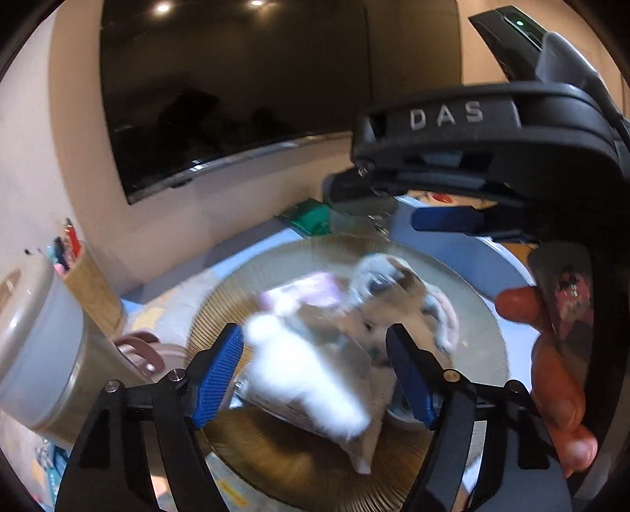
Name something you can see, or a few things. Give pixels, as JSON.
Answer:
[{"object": "lidded grey canister", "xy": [39, 342]}]

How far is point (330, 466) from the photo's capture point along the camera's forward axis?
13.7 centimetres

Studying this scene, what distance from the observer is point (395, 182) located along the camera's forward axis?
90 millimetres

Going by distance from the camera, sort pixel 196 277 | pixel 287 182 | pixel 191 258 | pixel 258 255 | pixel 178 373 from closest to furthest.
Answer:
pixel 178 373 < pixel 258 255 < pixel 196 277 < pixel 191 258 < pixel 287 182

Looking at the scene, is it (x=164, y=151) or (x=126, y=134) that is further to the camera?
(x=164, y=151)

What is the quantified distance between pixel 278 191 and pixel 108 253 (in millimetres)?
322

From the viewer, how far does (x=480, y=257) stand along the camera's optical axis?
282 mm

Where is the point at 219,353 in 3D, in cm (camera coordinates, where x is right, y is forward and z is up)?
(-3.7, 8.7, -3.7)

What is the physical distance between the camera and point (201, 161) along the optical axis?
222mm

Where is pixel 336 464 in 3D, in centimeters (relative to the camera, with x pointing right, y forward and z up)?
(1.8, 13.8, -15.8)

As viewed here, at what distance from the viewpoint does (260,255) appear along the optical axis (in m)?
0.265

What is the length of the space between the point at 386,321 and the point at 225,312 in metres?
0.151

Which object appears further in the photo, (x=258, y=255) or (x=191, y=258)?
(x=191, y=258)

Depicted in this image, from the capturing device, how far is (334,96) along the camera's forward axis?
0.294 meters

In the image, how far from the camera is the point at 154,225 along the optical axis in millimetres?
304

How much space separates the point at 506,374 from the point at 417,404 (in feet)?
0.460

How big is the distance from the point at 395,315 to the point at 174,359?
0.600ft

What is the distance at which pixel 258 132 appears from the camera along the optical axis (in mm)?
252
